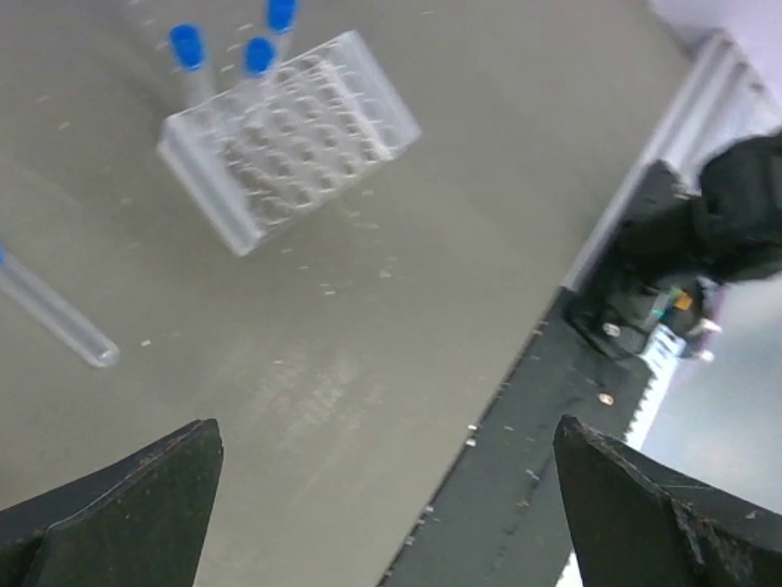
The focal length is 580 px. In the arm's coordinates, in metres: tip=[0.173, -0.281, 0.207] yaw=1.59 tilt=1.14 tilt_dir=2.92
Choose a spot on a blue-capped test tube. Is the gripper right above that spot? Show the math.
Blue-capped test tube: pixel (14, 279)
Spot straight below the gripper: (231, 461)
Gap right in the image ≈ -0.112 m
Gap up in the image ≈ 0.086 m
Image right, in the arm's axes = (cos(yaw), sin(yaw)) = (cos(1.59), sin(1.59)) = (-0.019, 1.000)
Image up, in the arm's axes = (-sin(yaw), cos(yaw)) = (-1.000, -0.019)
Move = gap right * image right + gap up * image up = -0.112 * (-0.019, 1.000) + 0.086 * (-1.000, -0.019) = (-0.084, -0.114) m
New position = tip + move = (0.173, -0.281) + (-0.084, -0.114) = (0.089, -0.395) m
Distance to move = sqrt((-0.084)^2 + (-0.114)^2) = 0.142 m
Lined up (within 0.02 m)? 0.142 >= 0.02, so no
